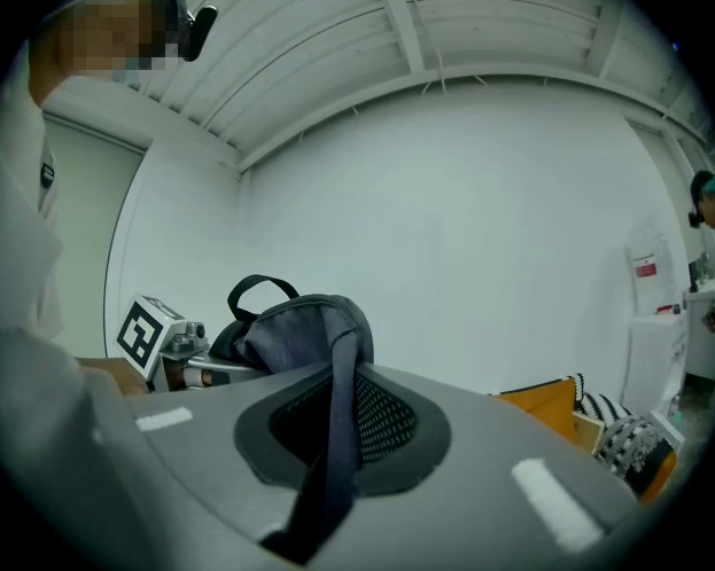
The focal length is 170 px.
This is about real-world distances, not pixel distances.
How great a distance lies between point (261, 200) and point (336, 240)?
3.721 feet

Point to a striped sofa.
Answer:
(630, 440)

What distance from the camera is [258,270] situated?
1.491m

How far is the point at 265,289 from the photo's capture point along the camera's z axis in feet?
4.642

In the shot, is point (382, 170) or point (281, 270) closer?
point (382, 170)

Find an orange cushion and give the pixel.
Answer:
[545, 407]

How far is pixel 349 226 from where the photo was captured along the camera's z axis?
3.865ft

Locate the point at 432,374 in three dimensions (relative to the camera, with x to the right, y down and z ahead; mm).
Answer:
(427, 510, 893)

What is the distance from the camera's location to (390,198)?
1082 mm

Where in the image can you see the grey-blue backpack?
(286,329)

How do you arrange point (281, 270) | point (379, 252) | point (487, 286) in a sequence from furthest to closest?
point (281, 270)
point (379, 252)
point (487, 286)

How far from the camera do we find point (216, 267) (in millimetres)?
1463

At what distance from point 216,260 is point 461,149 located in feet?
7.670

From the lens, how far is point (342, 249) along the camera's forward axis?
46.58 inches

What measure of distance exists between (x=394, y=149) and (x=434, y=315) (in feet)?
4.000

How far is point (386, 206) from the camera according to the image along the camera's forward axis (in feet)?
3.581

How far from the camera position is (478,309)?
2.735ft

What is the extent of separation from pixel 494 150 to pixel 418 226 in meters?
0.796

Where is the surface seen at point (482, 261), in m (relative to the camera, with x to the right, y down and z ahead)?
(0.693, -0.127, 0.841)

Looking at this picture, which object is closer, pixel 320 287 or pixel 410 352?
pixel 410 352
